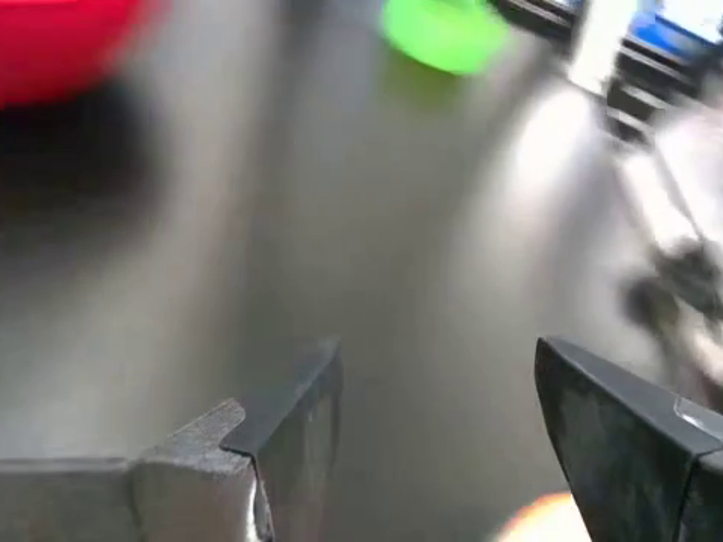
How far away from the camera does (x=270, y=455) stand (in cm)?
6.5

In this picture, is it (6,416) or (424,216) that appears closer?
(6,416)

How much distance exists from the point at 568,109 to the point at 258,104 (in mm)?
409

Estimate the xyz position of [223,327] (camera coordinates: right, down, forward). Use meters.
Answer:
(-0.072, 0.030, 0.262)

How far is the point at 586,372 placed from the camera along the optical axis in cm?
8.2

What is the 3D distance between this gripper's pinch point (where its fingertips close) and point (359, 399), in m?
0.164

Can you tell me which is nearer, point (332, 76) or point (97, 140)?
point (97, 140)

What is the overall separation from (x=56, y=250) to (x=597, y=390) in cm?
26.4

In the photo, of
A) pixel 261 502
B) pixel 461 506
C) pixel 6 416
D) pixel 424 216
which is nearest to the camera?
pixel 261 502

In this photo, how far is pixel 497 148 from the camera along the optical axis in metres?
0.478

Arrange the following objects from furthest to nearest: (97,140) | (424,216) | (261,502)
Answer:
(424,216)
(97,140)
(261,502)

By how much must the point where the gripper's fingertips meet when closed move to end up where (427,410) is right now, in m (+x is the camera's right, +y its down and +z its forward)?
(0.020, 0.059, 0.166)

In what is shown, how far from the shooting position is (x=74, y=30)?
23.7 centimetres

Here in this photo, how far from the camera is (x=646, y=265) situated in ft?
1.479

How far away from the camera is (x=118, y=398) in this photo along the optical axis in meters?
0.224

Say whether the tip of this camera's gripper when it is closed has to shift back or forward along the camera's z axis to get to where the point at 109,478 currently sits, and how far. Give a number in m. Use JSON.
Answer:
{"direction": "back", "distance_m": 0.072}

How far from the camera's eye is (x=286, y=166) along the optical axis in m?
0.353

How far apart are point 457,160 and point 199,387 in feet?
0.991

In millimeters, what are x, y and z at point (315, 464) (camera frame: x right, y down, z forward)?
(-8, 34, 85)

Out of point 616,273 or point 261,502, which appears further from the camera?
point 616,273

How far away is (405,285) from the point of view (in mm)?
325

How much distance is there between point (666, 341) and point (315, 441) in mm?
411

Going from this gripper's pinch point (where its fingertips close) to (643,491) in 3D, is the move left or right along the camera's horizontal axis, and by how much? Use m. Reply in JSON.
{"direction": "right", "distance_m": 0.022}

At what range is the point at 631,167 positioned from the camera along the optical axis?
1.884 feet

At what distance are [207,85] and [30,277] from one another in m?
0.199

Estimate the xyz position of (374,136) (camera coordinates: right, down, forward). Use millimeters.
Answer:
(12, -114, 413)

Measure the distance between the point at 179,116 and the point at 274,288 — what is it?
149mm
